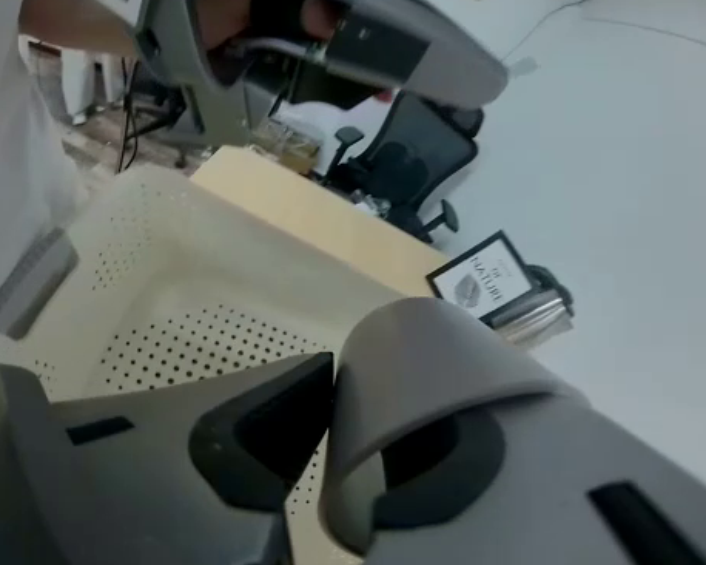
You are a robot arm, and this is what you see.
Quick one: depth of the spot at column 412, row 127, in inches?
36.6 inches
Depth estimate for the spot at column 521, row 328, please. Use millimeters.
494 millimeters
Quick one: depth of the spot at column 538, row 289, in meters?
0.400 meters
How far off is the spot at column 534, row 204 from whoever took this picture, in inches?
29.1 inches
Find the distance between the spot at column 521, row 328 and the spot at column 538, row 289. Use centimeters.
13.7 centimeters
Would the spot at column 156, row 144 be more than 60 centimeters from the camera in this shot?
yep
